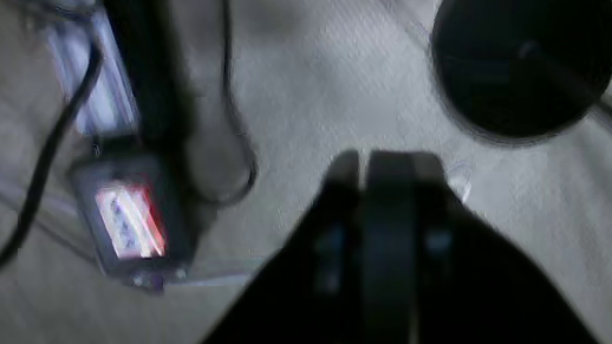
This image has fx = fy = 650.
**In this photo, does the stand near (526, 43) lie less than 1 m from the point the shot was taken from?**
Yep.

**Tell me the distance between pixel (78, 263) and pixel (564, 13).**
Around 64 cm.

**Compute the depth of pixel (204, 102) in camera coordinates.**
Approximately 75 cm.

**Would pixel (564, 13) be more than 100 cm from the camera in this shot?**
Nope.

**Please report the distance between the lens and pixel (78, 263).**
Somewhere near 83 cm.

